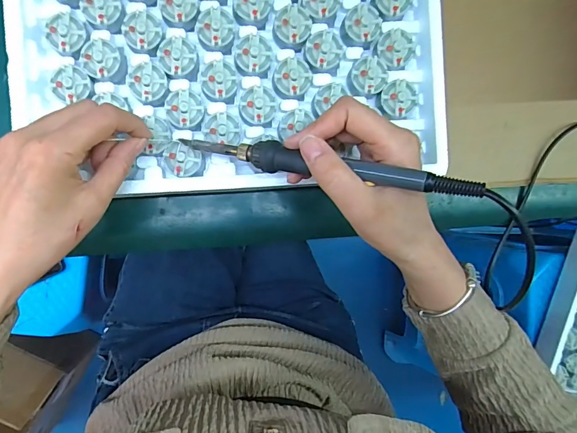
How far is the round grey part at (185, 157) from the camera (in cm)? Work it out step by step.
Opposite edges: (161, 164), (204, 164)
Actual size parallel to the image plane ≈ 3.5 cm
Size in pixels = 204 - 161 = 43 px
Focal length ≈ 380 px
Depth = focal length * actual size / size in pixels = 380 * 3.5 / 43 = 30.9 cm
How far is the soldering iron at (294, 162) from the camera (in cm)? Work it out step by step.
Opposite edges: (183, 144), (484, 183)
Actual size parallel to the image plane ≈ 20.3 cm
Size in pixels = sqrt((484 - 183)^2 + (183 - 144)^2) = 304 px
Depth = focal length * actual size / size in pixels = 380 * 20.3 / 304 = 25.4 cm
